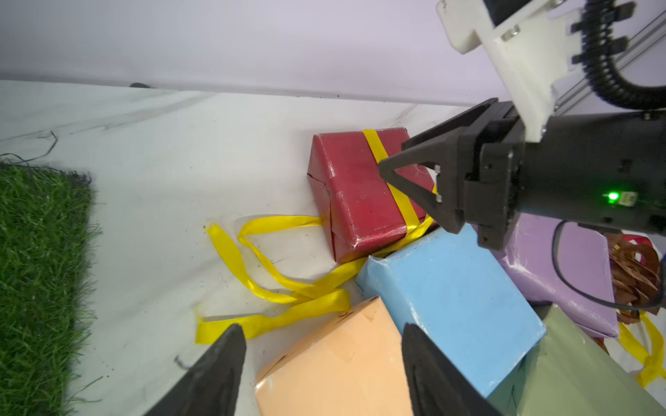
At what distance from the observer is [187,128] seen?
0.332m

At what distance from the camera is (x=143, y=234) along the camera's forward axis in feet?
0.849

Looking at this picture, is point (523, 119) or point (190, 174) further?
point (190, 174)

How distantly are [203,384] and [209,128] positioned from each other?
13.61 inches

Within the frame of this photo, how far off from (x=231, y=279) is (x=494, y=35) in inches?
11.26

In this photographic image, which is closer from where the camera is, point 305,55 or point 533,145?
point 533,145

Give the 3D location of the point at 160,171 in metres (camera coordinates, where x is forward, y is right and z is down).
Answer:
(0.295, -0.212, -0.040)

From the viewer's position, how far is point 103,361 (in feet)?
0.678

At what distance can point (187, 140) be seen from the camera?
1.062ft

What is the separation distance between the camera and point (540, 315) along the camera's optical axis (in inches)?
10.16

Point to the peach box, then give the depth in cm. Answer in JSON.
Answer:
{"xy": [335, 367], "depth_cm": 18.8}

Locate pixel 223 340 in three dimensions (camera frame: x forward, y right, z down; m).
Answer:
(0.077, -0.034, 0.042)

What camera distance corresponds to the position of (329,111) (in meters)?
0.412

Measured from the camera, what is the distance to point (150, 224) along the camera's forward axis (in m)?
0.266

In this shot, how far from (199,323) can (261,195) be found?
151 millimetres

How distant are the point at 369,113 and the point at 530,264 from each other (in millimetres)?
319

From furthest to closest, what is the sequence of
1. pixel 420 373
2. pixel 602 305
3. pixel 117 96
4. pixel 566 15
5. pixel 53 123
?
pixel 117 96 → pixel 53 123 → pixel 602 305 → pixel 566 15 → pixel 420 373

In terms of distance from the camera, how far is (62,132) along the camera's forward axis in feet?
0.947
